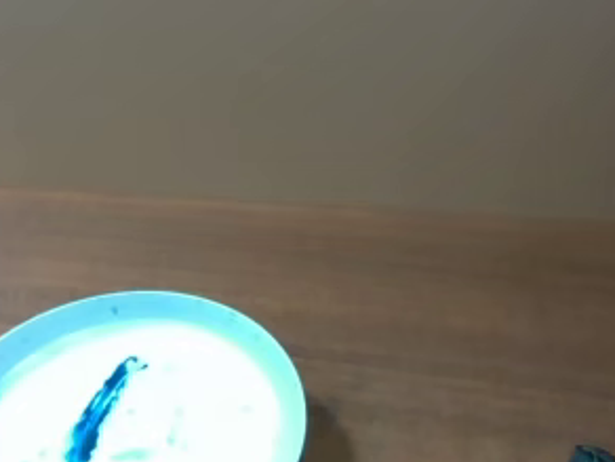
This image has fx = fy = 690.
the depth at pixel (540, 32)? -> About 21.5in from the camera.
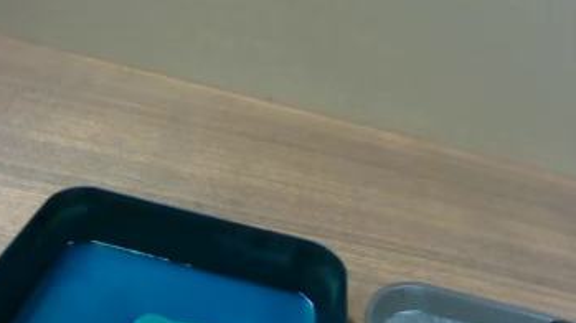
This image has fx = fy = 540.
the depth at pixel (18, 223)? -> About 14.0in from the camera.
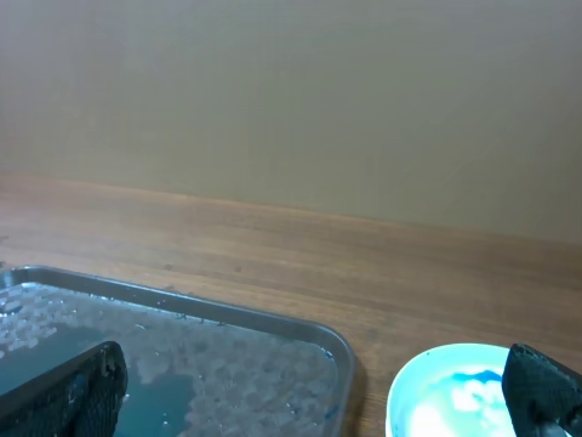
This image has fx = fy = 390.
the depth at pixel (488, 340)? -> About 14.6in from the camera.
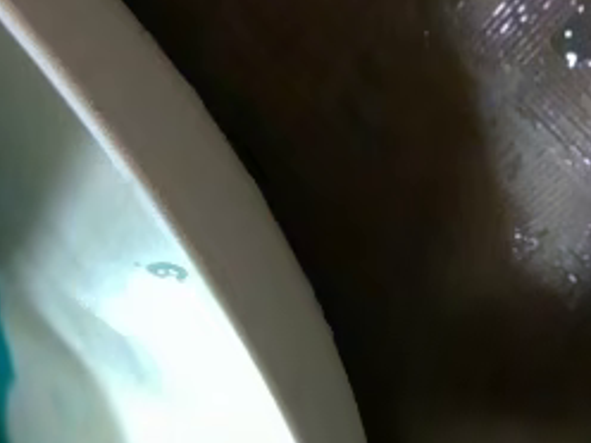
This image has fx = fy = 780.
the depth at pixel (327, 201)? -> About 3.1in from the camera.
